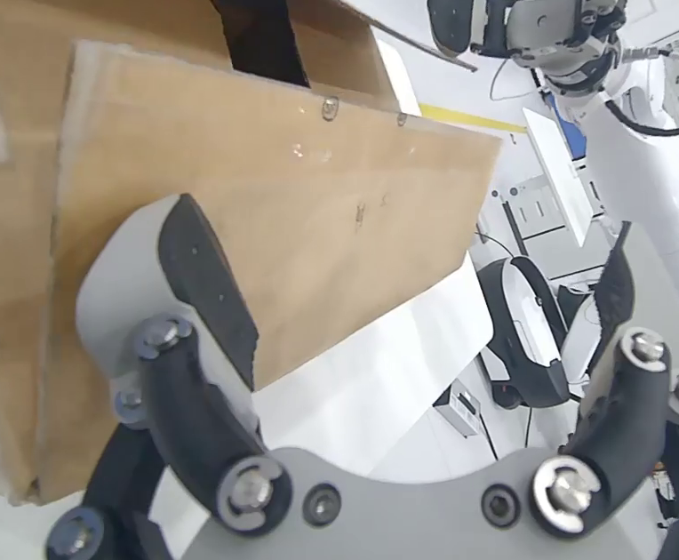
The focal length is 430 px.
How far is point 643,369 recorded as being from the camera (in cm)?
7.2

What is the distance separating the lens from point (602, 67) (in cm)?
29.3

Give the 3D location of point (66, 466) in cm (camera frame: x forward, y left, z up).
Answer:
(13.6, 7.5, -5.1)

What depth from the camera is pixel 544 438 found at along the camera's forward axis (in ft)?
7.796

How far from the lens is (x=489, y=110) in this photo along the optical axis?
3.456m

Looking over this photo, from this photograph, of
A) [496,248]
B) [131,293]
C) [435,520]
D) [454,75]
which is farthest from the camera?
[454,75]

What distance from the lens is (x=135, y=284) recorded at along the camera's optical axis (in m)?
0.094

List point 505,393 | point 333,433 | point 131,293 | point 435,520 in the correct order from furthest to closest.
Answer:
point 505,393 → point 333,433 → point 131,293 → point 435,520

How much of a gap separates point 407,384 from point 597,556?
51.6cm

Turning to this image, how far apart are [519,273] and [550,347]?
0.359 metres

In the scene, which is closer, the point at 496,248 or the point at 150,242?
the point at 150,242

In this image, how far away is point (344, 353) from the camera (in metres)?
0.483

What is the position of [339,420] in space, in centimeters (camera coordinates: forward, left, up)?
(45.6, -0.1, -13.9)

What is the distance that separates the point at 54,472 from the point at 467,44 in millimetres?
331

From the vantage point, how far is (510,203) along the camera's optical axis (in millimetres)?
2943

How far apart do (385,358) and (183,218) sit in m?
0.454

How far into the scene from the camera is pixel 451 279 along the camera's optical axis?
725mm

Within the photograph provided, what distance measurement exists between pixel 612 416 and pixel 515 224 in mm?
3174

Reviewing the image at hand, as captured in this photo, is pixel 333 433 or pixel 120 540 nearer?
pixel 120 540

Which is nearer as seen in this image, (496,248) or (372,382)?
(372,382)

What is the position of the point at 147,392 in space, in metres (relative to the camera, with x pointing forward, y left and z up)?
(0.084, 0.033, -0.019)

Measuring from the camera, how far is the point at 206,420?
8.0 cm
